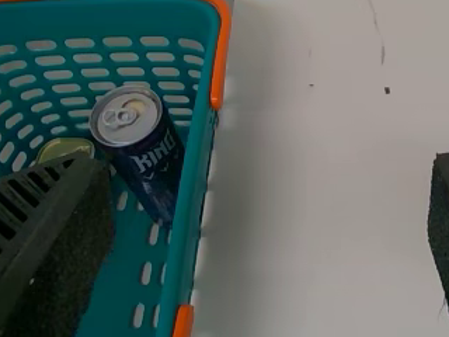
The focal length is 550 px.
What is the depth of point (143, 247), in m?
0.511
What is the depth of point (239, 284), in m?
0.345
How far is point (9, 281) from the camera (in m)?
0.081
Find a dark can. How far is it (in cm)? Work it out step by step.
Position in the image: (146, 163)
Edge pixels: (118, 172), (174, 131)
Size in pixels = sqrt((174 - 118)**2 + (172 - 131)**2) = 69 px
True size ~ 5.4 cm
Depth = focal length * true size / size in pixels = 550 * 5.4 / 69 = 43.0 cm
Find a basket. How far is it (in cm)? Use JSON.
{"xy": [204, 139], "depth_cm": 33.8}
